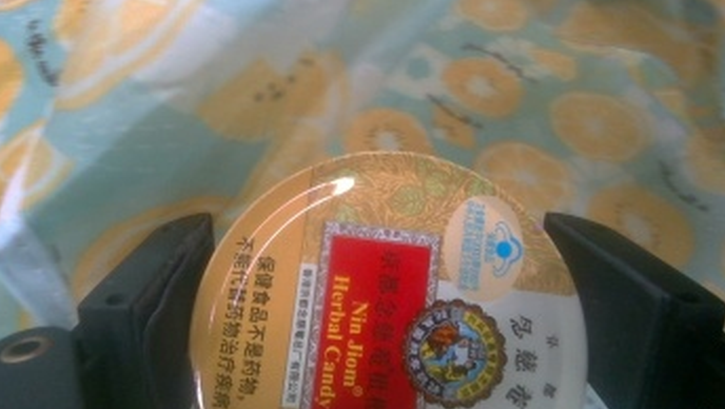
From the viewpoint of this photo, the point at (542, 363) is 0.072 m away.
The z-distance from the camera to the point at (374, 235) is 0.073 m.
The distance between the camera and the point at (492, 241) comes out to 0.074 m.
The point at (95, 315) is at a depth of 0.058 m.
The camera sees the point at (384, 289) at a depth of 0.071 m.
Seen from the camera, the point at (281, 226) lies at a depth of 0.072 m.
